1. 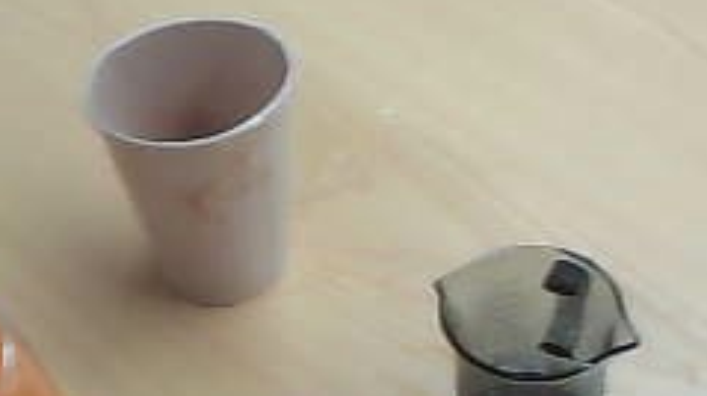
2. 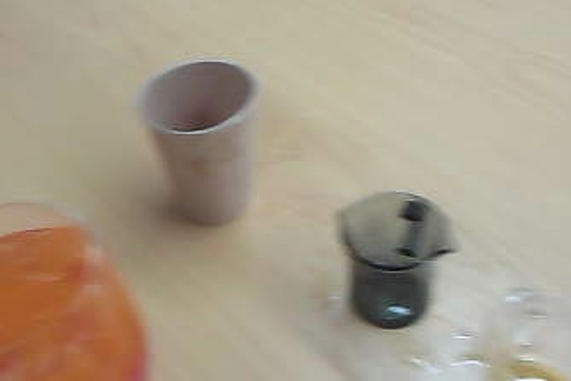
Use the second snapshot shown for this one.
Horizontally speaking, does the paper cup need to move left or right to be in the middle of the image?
Right

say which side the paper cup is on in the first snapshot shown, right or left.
Left

